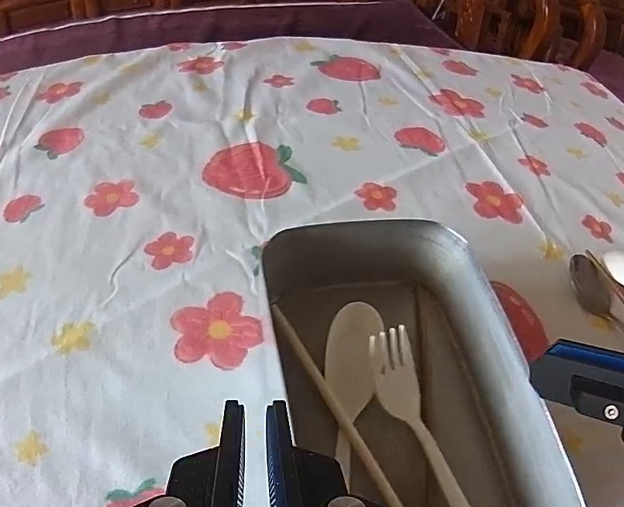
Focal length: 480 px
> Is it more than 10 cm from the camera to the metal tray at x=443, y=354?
yep
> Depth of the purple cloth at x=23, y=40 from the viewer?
approx. 91.3 cm
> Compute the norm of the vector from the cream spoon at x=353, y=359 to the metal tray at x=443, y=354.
approx. 6.5 cm
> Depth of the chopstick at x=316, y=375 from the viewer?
approx. 24.2 cm
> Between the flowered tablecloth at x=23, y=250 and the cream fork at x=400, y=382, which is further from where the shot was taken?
the flowered tablecloth
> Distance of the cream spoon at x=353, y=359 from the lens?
approx. 24.5 cm
